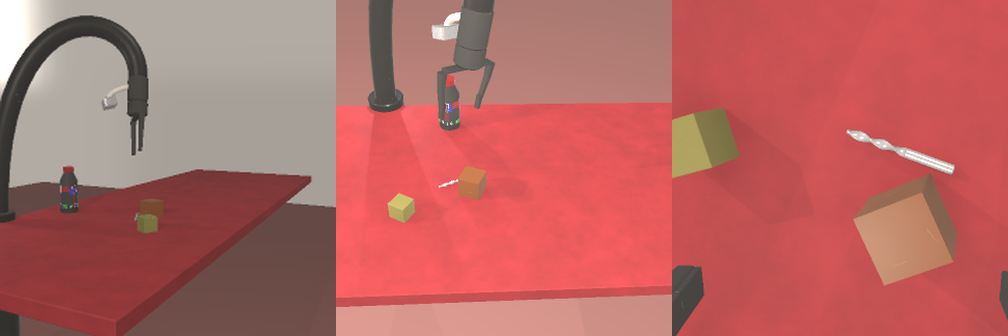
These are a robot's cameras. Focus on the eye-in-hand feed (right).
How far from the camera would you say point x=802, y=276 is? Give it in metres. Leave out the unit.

0.339

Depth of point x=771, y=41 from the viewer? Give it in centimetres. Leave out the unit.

30.6

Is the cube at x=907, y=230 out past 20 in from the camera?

No

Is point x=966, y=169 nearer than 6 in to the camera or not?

No

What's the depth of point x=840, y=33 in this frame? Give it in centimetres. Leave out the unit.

29.1

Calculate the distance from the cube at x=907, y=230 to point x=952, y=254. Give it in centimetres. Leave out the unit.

3.0

